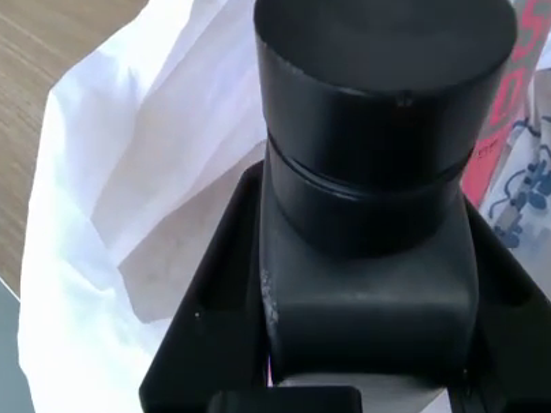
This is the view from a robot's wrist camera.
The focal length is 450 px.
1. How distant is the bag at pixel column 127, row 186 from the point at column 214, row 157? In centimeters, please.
approx. 4.6cm
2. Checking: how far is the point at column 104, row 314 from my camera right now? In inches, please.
approx. 5.8in
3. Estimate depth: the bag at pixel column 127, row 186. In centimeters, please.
approx. 22.0cm
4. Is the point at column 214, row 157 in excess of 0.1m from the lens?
yes
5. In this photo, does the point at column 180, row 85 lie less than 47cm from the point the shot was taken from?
yes
